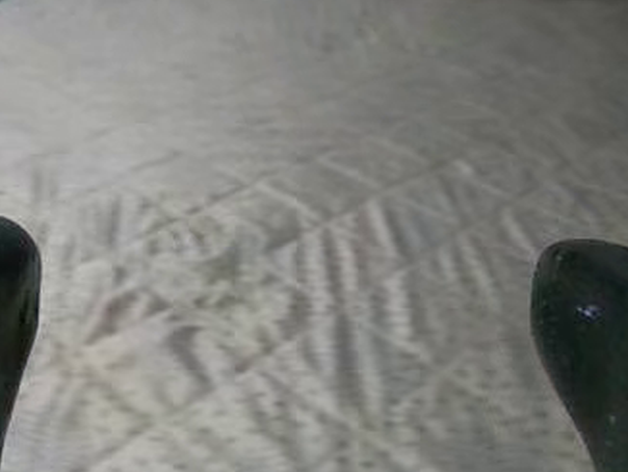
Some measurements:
**I want to know how far the surface at <528, 45> is from the camera. I need it in m. A rough figure will do.**
1.21 metres.

**When you look at this picture and think about how far things are from the camera, which would you say is nearer, the surface at <311, 166> or the surface at <526, 74>?**
The surface at <311, 166>.

**Check whether the surface at <235, 262> lies at a greater depth than the surface at <43, 27>.**
Nope.

**What's the difference between how far the surface at <399, 160> is and how far the surface at <471, 261> is from the camera? I need it in m. A rough figure will do.**
0.14 metres.

